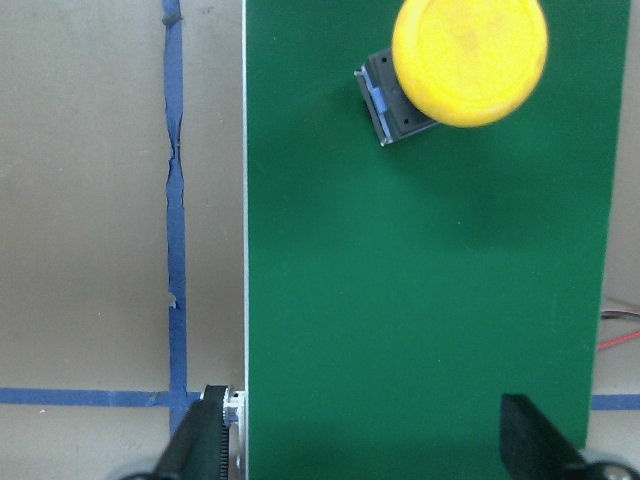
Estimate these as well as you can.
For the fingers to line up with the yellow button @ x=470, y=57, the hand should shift 2.8 centimetres to the right.
